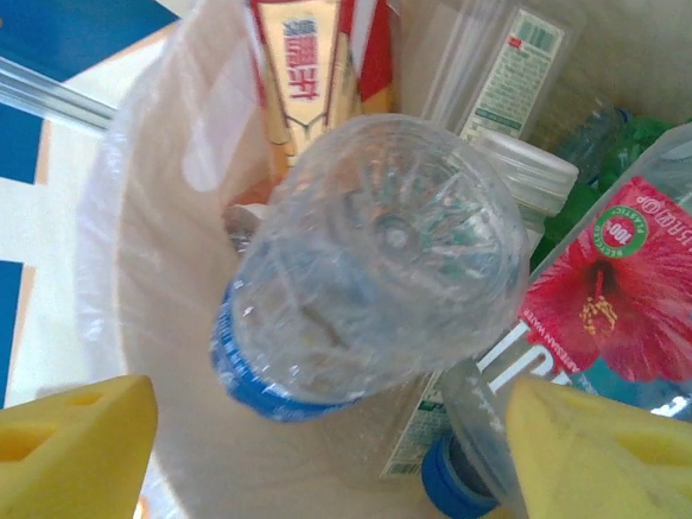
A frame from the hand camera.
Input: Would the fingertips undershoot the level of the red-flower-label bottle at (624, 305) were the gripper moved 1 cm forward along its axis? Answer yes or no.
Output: Yes.
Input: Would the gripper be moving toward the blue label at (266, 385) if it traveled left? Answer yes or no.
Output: Yes.
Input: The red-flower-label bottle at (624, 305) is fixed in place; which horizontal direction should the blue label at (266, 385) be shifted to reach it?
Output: Right.
